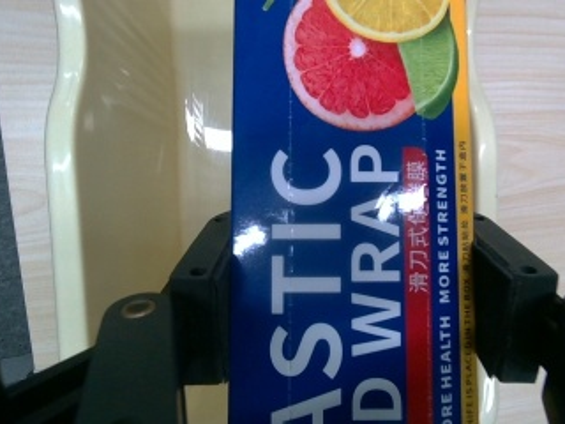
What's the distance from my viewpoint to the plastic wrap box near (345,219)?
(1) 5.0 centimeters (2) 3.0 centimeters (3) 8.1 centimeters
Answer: 3
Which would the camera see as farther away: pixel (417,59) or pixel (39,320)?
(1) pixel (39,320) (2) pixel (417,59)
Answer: 1
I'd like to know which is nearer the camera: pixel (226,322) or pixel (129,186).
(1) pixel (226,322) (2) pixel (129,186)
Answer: 1
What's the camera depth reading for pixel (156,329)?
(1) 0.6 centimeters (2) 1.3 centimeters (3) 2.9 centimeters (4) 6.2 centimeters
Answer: 4
